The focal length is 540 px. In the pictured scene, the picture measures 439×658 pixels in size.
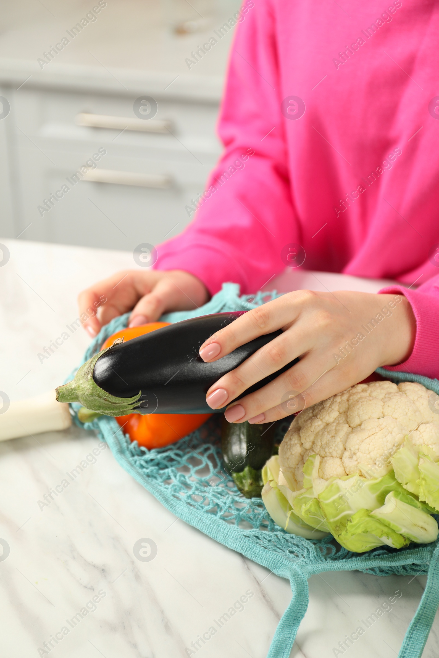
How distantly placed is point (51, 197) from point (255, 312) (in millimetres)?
1480

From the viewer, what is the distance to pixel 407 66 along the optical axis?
0.75 m

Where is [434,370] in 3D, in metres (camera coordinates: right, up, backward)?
(0.24, -0.05, -0.61)

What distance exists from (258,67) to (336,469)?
73 centimetres

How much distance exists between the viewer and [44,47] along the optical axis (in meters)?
1.71

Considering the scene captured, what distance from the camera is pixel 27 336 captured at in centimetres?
79

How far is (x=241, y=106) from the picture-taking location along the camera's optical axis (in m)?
0.99

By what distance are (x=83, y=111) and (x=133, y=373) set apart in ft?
4.51

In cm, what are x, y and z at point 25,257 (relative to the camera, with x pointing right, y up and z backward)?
(-35, 13, -96)

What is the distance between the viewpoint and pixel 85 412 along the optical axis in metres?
0.64

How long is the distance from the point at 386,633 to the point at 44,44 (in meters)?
1.87

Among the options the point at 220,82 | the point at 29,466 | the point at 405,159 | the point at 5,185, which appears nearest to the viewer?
the point at 29,466

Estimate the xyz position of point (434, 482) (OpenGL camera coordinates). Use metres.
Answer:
(0.19, -0.14, -0.49)

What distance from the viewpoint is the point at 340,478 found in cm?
51

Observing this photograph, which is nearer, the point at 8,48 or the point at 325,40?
the point at 325,40

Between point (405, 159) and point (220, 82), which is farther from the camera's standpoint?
point (220, 82)

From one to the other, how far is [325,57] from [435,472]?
0.63 metres

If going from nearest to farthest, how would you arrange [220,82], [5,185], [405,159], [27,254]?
1. [405,159]
2. [27,254]
3. [220,82]
4. [5,185]

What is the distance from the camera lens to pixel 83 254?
0.99 m

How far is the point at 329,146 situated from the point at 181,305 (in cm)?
36

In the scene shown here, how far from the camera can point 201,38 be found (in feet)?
6.03

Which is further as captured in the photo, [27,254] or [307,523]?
[27,254]

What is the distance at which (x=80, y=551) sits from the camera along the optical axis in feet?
1.70
